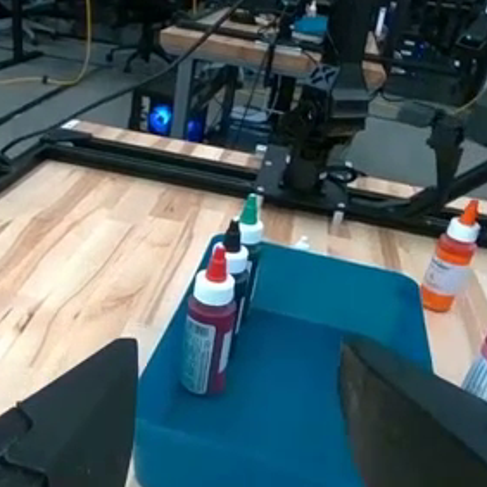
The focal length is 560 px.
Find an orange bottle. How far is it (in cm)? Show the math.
Pixel: (448, 271)
Endpoints: (432, 310), (476, 203)
Size in pixels = sqrt((476 - 432)^2 + (310 - 203)^2) = 116 px
True size: about 11.7 cm
Depth = focal length * true size / size in pixels = 560 * 11.7 / 116 = 56.5 cm
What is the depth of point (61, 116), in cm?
345.6
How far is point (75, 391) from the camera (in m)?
0.081
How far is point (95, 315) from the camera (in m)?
0.505
